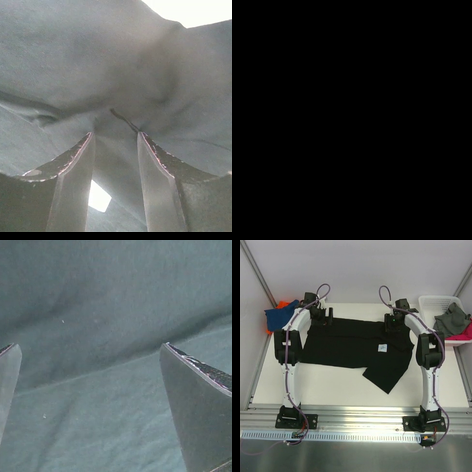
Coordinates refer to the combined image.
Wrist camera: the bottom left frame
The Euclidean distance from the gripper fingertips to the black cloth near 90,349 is 2 inches.
